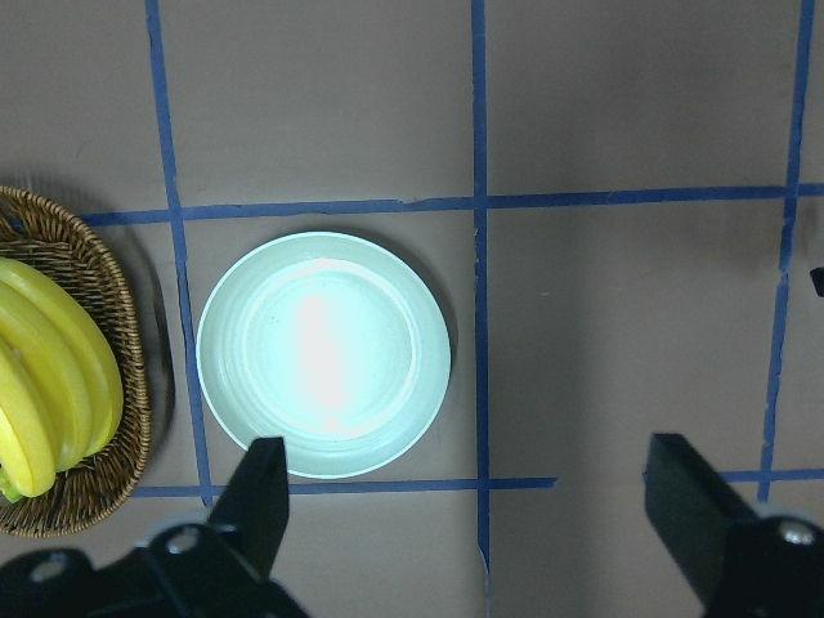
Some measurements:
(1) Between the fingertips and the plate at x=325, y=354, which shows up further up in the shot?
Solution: The plate at x=325, y=354
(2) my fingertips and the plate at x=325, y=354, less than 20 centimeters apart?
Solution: No
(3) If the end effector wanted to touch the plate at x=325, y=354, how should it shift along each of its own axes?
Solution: Left by 9.7 centimeters, down by 6.7 centimeters and forward by 31.6 centimeters
